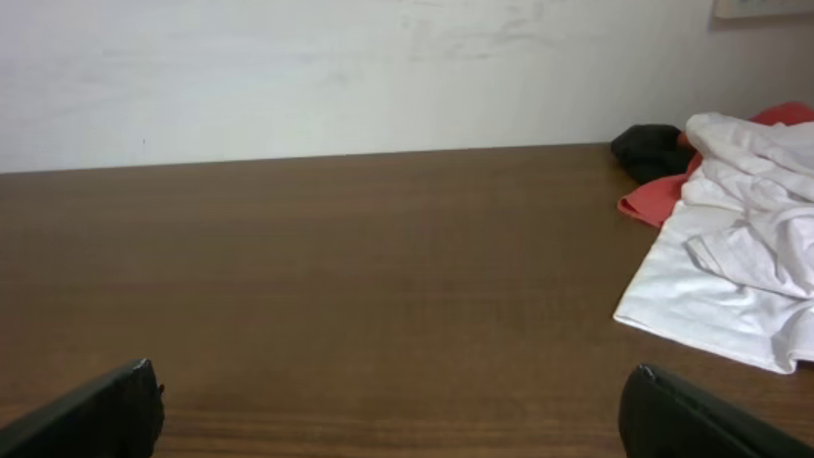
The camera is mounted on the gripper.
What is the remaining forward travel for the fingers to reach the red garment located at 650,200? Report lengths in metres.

The red garment located at 650,200: 0.35 metres.

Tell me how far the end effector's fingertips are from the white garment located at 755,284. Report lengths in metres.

About 0.36 metres straight-line.

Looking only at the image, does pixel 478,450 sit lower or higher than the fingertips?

In the image, pixel 478,450 appears lower than the fingertips.

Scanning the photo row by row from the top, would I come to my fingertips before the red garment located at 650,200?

No.

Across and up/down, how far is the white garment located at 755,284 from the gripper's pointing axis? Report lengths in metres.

It's 0.26 metres to the right and 0.12 metres down in the gripper's frame.

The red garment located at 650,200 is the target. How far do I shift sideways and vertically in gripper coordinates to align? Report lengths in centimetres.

The in-plane displacement from the gripper axis to the red garment located at 650,200 amounts to 24 centimetres to the right and 12 centimetres down.

